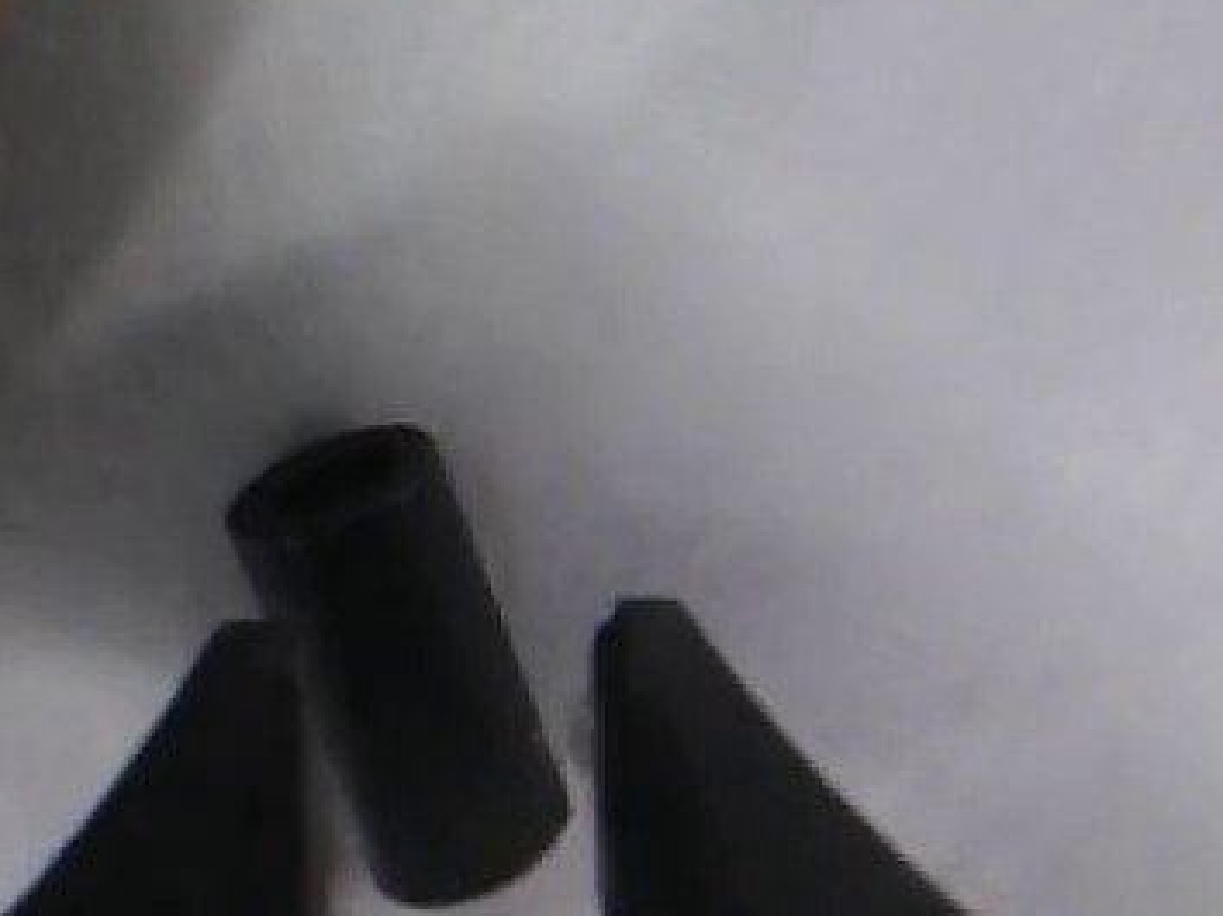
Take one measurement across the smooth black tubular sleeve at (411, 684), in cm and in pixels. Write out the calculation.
Physical size ≈ 3.2 cm
Edge pixels: (315, 444), (493, 890)
Apparent size = √((493 - 315)² + (890 - 444)²) = 480 px
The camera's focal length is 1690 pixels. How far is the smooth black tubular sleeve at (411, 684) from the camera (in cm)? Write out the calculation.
Depth = focal length × physical size / apparent size = 1690 × 3.2 / 480 = 11.3 cm
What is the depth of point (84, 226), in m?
0.108
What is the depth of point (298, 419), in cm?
11.3
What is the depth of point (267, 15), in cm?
10.7
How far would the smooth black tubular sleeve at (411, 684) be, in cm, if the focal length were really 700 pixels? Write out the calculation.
Depth = focal length × physical size / apparent size = 700 × 3.2 / 480 = 4.7 cm
